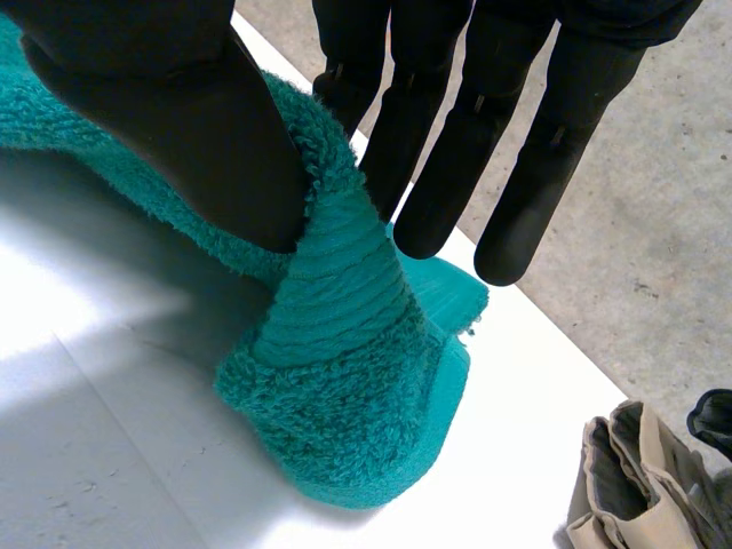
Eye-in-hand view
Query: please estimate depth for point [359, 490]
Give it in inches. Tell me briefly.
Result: Seen from the camera, point [359, 490] lies at a depth of 5.6 inches.
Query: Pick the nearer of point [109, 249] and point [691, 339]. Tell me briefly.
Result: Weighing point [109, 249] against point [691, 339] for camera distance, the nearer is point [109, 249].
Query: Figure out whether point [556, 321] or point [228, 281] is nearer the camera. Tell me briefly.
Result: Out of point [228, 281] and point [556, 321], closest to the camera is point [228, 281].
